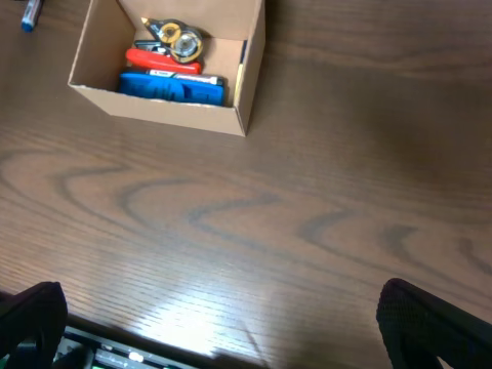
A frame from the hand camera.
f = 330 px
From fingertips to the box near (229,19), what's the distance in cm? 39.2
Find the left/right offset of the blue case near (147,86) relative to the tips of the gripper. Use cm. 9.4 left
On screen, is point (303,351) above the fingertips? no
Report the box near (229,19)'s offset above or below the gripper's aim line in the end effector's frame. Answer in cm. 8.5 up
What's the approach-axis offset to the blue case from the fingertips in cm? 36.5
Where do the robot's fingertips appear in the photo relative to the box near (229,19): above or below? below
